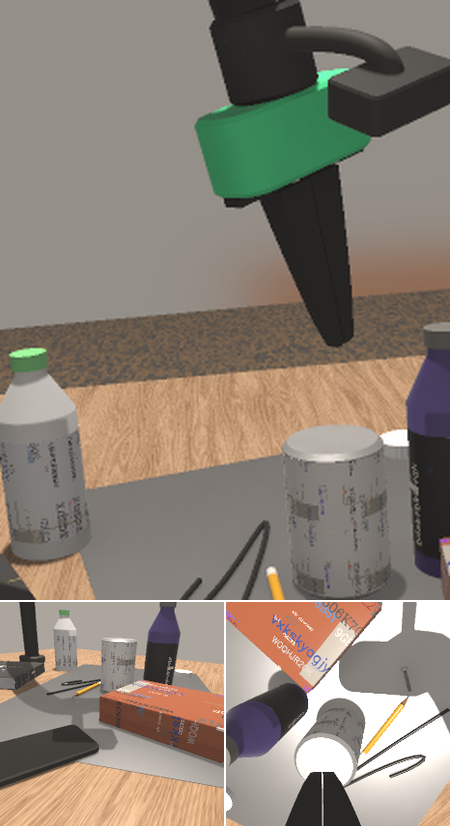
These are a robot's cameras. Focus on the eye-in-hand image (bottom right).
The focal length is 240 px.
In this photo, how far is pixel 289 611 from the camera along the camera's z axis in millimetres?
289

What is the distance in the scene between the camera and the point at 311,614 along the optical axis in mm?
286

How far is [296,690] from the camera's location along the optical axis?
0.34 metres

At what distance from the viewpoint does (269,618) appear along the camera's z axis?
29.5cm

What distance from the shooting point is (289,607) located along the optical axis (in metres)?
0.29

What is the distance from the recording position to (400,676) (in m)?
0.33

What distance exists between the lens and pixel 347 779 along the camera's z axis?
264mm

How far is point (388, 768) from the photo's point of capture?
1.221ft
